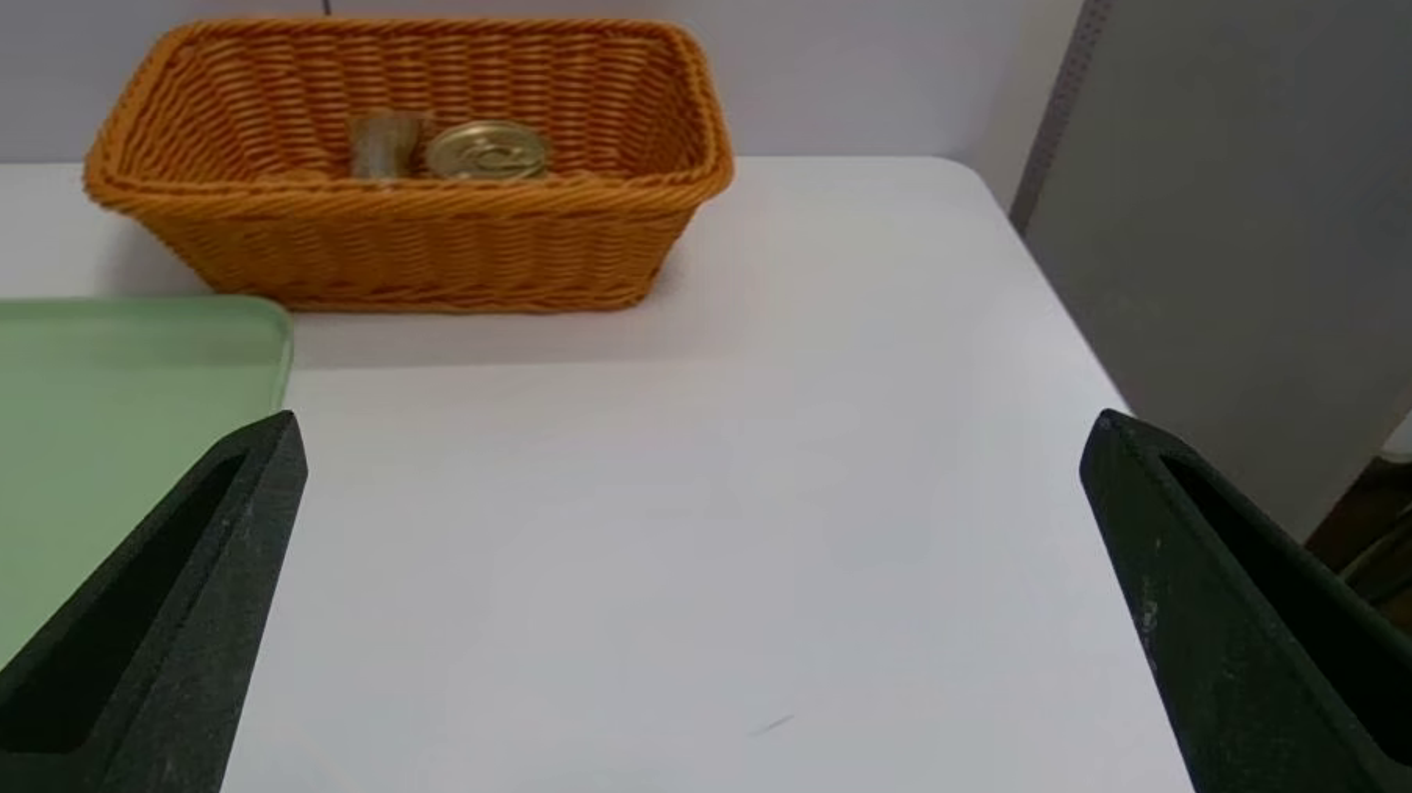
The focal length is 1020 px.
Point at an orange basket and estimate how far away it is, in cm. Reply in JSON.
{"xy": [407, 230], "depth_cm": 45.9}
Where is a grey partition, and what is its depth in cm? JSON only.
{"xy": [1282, 154], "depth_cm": 76.5}
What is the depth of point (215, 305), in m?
0.497
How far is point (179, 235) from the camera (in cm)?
45.8
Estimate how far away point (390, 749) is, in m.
0.346
